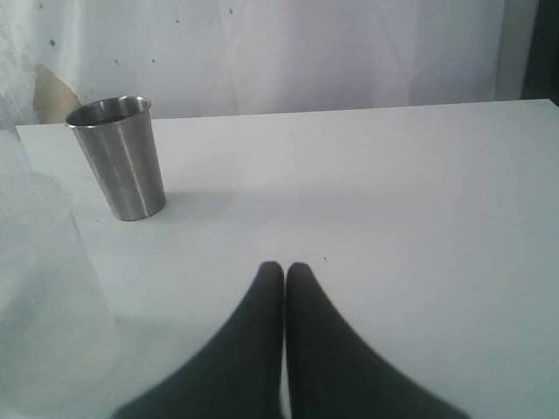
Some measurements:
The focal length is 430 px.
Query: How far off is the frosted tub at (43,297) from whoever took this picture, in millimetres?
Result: Depth: 255 millimetres.
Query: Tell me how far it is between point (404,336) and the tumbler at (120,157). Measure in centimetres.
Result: About 28.2 centimetres, straight-line.
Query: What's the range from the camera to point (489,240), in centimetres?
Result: Around 36.6 centimetres.
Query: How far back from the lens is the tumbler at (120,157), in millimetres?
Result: I'd say 393 millimetres.
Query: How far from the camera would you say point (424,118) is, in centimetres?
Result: Roughly 63.9 centimetres.
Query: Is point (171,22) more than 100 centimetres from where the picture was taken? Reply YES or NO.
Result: NO.
